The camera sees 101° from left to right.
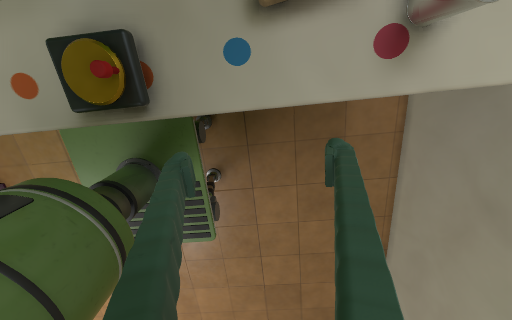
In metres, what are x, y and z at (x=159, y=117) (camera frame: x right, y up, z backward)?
(-0.204, 0.090, -0.449)

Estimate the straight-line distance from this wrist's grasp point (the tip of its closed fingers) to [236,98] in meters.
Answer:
0.236

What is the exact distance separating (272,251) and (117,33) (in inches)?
63.07

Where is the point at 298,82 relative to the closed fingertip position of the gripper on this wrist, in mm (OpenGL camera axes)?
(81, 154, -181)

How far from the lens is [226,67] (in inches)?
16.11

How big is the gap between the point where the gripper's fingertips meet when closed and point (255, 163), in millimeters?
1145

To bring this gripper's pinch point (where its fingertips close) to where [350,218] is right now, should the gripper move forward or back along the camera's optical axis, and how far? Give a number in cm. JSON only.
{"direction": "back", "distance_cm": 13.2}

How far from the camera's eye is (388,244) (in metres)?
1.562

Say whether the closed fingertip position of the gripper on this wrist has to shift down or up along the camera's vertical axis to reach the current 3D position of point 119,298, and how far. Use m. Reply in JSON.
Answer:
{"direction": "down", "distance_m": 0.045}

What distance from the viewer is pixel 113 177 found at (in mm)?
700

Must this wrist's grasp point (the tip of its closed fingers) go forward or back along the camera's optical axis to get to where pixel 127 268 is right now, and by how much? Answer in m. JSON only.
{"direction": "back", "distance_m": 0.147}

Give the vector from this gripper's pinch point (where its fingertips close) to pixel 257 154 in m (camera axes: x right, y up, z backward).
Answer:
(0.007, 0.038, -1.123)

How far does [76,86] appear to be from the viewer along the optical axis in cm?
37.7

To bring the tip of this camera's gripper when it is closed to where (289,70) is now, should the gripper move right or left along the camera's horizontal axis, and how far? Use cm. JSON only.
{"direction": "right", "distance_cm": 6.2}

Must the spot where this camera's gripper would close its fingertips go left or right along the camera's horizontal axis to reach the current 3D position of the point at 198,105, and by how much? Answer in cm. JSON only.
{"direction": "left", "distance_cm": 12.1}

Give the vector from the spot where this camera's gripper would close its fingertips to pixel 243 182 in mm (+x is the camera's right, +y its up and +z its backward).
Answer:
(-87, -149, -1194)

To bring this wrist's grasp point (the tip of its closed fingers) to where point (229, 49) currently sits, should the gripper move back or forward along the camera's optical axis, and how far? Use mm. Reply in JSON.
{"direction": "forward", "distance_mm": 165}

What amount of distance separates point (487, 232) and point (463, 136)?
38.8 cm

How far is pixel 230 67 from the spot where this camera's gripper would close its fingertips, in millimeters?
257

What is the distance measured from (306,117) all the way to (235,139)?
453 mm
